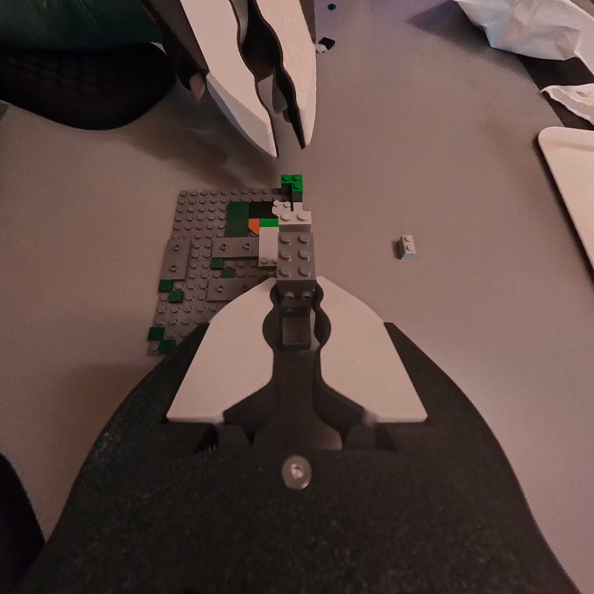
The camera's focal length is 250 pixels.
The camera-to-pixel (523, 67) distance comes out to 31.1 cm.
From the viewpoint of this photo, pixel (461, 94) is 28.2 cm away.
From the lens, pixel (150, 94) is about 23.7 cm away.
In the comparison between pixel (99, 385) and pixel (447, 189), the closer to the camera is pixel (99, 385).
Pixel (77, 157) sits 21.2 cm from the camera.
